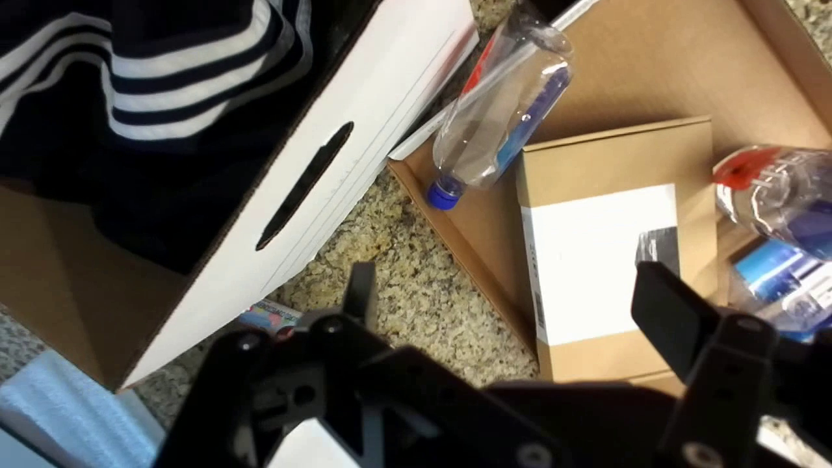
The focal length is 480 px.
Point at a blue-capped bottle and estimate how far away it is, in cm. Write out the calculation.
Pixel: (480, 140)
Edges: (430, 202), (553, 27)
Span in the image = sqrt((553 - 430)^2 + (202 - 27)^2) = 214 px
True span ≈ 18.3 cm
Distance from the camera = focal length * true span / span in the image = 480 * 18.3 / 214 = 41.0 cm
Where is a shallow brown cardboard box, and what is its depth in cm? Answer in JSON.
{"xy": [689, 59], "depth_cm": 41.3}
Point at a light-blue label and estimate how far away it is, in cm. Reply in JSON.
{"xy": [780, 276], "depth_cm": 38.6}
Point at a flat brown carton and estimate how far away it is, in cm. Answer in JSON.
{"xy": [604, 158], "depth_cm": 40.0}
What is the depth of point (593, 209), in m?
0.409
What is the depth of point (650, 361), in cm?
42.4
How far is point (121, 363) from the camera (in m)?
0.327
